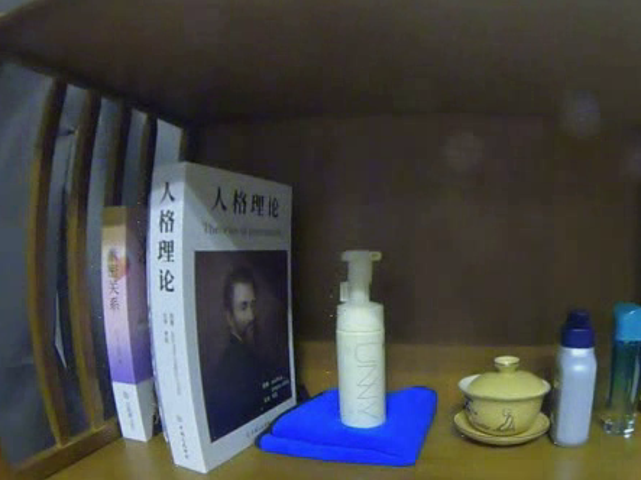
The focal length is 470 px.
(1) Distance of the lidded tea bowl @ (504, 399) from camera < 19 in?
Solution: yes
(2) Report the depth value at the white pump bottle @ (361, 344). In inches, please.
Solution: 16.0
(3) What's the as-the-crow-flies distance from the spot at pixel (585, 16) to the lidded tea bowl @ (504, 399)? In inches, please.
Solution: 13.5
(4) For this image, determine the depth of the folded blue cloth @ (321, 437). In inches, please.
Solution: 14.4
